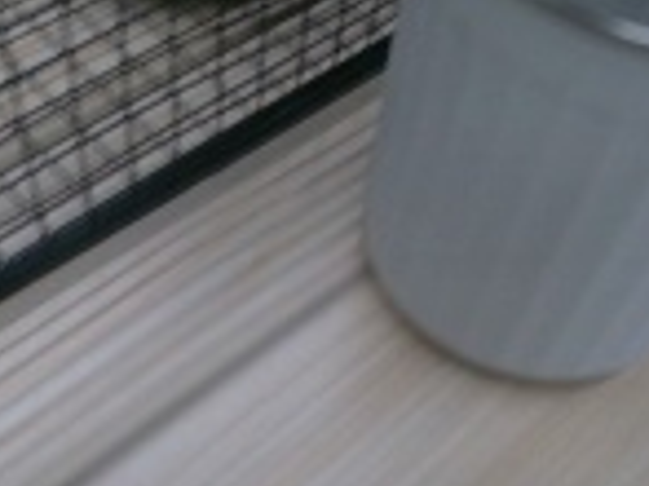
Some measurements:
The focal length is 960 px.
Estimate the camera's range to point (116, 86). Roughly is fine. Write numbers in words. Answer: ten inches
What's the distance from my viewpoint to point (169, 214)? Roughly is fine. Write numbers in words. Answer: nine inches
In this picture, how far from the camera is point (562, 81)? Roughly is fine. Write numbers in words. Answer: six inches
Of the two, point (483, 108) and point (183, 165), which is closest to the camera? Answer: point (483, 108)
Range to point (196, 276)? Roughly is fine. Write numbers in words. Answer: nine inches
